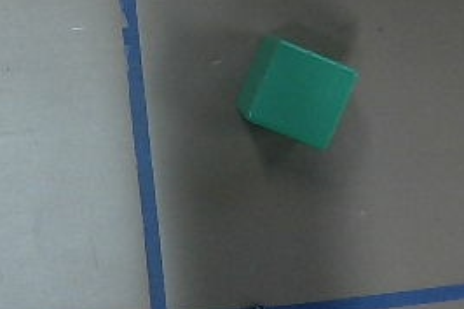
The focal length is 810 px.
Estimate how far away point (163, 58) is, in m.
0.50
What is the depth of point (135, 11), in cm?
49.6
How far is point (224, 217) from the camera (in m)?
0.51
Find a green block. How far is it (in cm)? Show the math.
Position in the image: (297, 93)
Edges: (279, 133), (312, 52)
Span in the image = sqrt((312 - 279)^2 + (133 - 52)^2) = 87 px
Real span: about 4.8 cm
Distance = focal length * real span / span in the image = 810 * 4.8 / 87 = 44.7 cm
